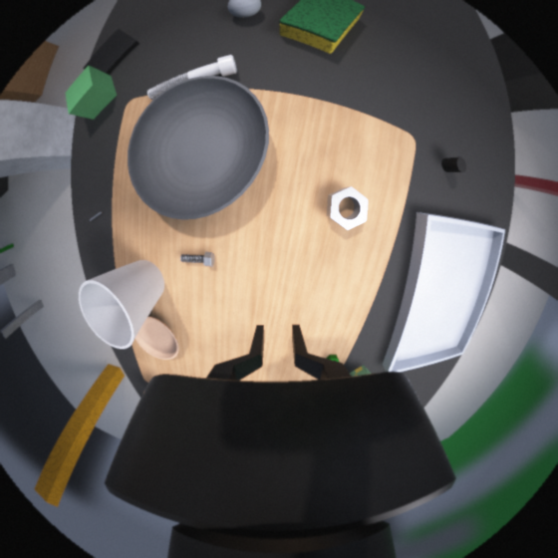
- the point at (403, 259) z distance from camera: 0.235 metres
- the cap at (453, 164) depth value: 0.159 metres
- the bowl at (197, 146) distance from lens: 0.180 metres
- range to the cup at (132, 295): 0.171 metres
